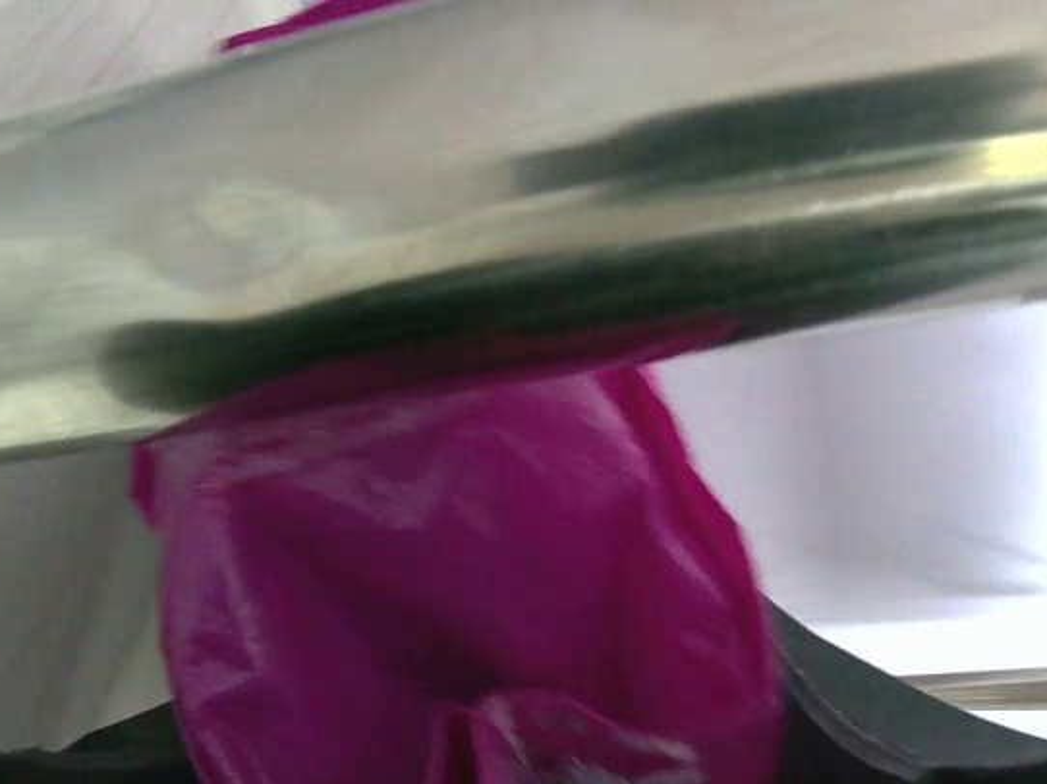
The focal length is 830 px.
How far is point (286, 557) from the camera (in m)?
0.07
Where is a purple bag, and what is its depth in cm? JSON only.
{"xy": [449, 549], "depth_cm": 6.7}
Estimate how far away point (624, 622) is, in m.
0.07
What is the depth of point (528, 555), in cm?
6.7
